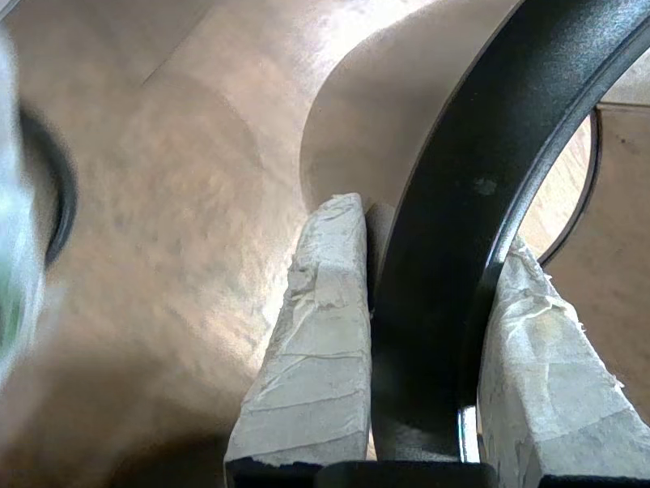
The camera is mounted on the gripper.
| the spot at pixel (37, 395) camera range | 62 centimetres |
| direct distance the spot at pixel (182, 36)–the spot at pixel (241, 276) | 29 centimetres |
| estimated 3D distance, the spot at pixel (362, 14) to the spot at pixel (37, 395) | 61 centimetres |
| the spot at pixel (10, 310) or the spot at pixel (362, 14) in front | The spot at pixel (10, 310) |
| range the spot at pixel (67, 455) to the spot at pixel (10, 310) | 40 centimetres |
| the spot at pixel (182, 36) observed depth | 61 centimetres |
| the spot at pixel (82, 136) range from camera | 59 centimetres |
